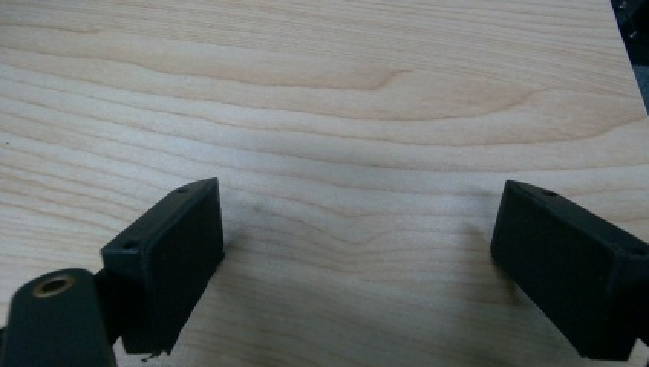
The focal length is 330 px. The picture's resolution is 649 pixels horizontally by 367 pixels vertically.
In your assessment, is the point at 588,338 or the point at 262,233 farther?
the point at 262,233

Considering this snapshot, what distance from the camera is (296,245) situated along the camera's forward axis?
102 millimetres

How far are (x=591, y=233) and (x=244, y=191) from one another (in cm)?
9.1

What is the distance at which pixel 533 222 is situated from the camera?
74mm

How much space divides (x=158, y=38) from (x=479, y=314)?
0.528 ft

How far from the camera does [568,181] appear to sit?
11.1 cm

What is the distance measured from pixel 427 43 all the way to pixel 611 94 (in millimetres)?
73

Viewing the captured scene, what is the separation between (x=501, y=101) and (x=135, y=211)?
137mm

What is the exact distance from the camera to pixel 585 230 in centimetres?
6.3

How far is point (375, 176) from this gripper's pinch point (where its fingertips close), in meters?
0.012

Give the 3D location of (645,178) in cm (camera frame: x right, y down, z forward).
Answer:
(10.8, -0.2, 11.1)

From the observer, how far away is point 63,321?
0.049 metres

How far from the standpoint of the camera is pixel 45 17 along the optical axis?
0.497ft

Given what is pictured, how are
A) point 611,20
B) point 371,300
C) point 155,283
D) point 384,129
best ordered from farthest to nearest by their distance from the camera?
point 611,20 > point 384,129 > point 371,300 > point 155,283

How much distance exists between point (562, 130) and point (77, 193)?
17.1cm

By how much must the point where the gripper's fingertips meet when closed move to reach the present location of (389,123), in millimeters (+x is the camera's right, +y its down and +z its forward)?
(15, -29, 10)

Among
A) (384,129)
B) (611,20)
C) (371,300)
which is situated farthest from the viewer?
(611,20)

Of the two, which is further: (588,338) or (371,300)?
(371,300)

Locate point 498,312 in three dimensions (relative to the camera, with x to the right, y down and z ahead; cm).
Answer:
(4.9, 3.6, 9.2)

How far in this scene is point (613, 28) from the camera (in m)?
0.145

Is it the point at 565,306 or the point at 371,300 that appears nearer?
the point at 565,306

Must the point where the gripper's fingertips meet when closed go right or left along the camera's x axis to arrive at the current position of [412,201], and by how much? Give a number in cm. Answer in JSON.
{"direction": "right", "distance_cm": 2.0}

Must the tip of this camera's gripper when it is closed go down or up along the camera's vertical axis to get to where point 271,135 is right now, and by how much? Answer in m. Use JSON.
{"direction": "up", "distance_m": 0.024}

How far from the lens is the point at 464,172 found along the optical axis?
0.113 m

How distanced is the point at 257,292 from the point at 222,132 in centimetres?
5.9

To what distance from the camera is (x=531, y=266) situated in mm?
76

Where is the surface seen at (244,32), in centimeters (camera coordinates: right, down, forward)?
(-3.5, -6.6, 14.5)
